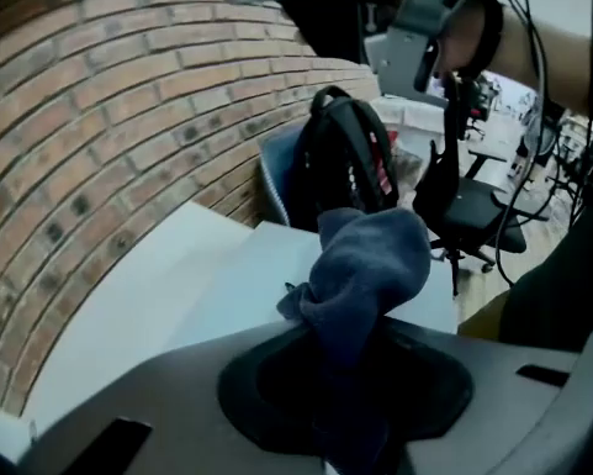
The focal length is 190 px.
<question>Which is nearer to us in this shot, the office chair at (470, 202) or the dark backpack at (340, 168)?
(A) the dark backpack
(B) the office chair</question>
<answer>(A)</answer>
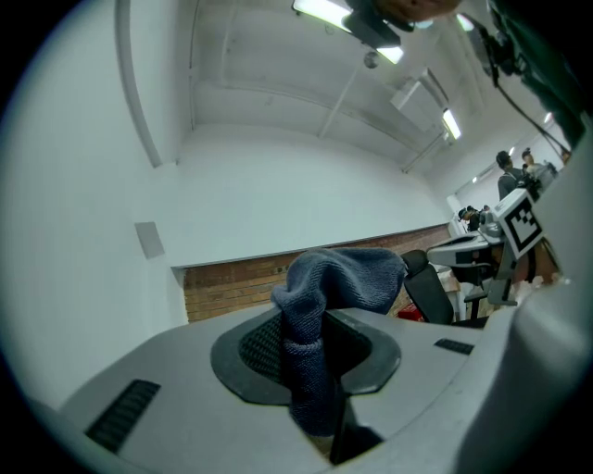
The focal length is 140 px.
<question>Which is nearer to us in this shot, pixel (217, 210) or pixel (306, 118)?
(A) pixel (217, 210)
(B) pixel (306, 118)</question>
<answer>(A)</answer>
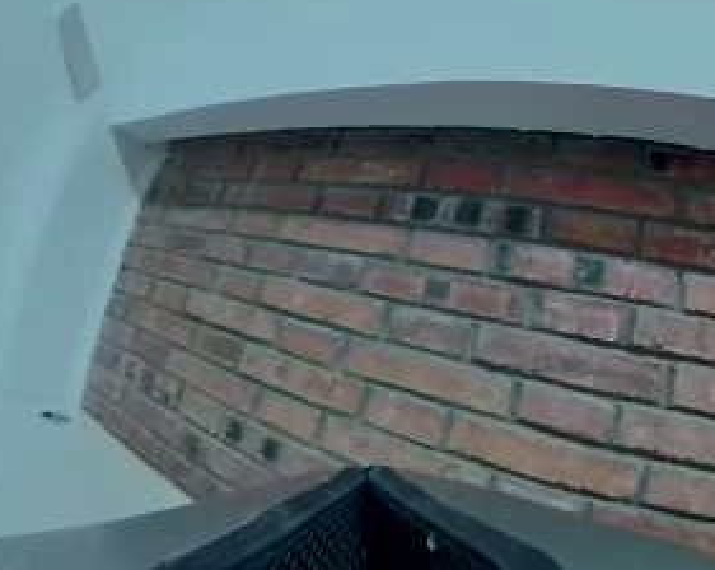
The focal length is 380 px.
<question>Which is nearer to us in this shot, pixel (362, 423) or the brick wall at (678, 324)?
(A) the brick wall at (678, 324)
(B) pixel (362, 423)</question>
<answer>(A)</answer>
